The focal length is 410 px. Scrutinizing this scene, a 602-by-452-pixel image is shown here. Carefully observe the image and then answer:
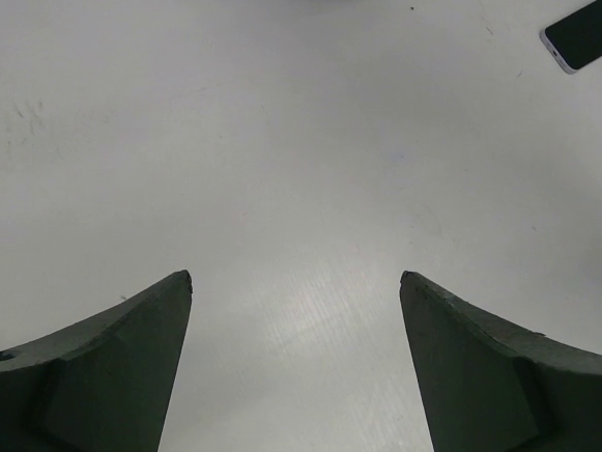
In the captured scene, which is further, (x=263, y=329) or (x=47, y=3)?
(x=47, y=3)

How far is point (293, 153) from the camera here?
0.424m

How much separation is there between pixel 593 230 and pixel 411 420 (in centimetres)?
31.1

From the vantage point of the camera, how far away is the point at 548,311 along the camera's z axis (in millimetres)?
437

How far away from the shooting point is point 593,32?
1.775 ft

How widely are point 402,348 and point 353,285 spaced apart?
0.078 meters

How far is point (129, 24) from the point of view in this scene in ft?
1.387

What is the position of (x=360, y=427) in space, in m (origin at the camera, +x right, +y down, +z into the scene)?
(0.055, 0.187, 0.372)

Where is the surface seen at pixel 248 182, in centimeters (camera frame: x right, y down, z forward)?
(-5.3, -4.3, 40.7)

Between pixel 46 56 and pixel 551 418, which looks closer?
pixel 551 418

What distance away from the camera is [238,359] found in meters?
0.366

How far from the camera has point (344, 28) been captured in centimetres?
47.3

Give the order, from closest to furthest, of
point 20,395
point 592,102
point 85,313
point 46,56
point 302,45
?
point 20,395
point 85,313
point 46,56
point 302,45
point 592,102

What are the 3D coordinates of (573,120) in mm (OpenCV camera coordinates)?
(341, -131, 507)

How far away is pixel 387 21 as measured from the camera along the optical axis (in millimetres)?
488

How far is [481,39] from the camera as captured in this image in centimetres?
50.9

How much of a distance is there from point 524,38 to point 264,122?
366 mm

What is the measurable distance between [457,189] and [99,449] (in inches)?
17.18

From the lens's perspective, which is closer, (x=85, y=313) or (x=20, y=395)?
(x=20, y=395)

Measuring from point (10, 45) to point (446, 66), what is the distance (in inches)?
18.36

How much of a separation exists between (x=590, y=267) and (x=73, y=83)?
0.589m

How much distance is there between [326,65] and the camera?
1.497ft

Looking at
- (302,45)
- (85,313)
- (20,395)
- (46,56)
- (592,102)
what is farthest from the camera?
(592,102)
